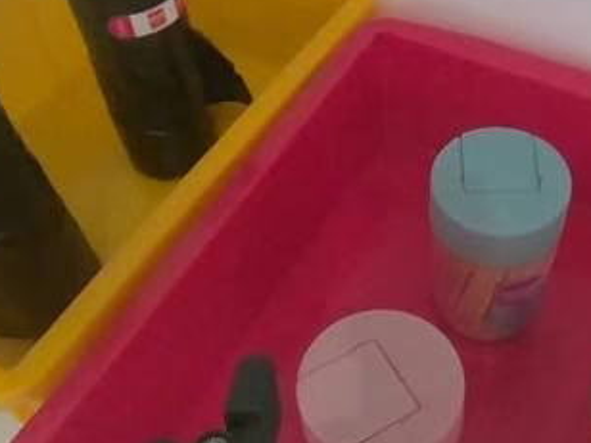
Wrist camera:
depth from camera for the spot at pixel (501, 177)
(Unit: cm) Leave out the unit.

25.7

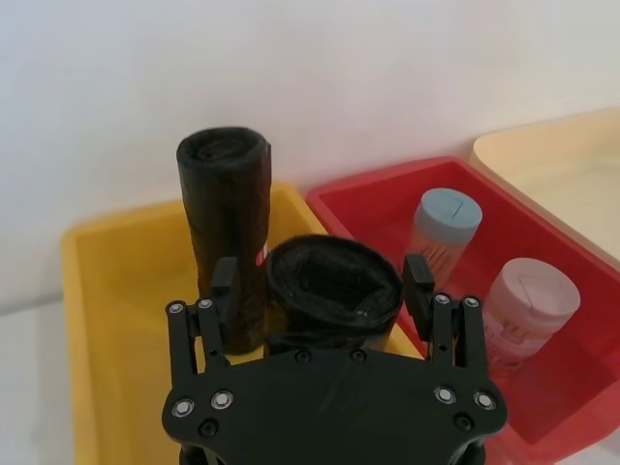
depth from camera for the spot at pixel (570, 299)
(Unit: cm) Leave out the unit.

24.8

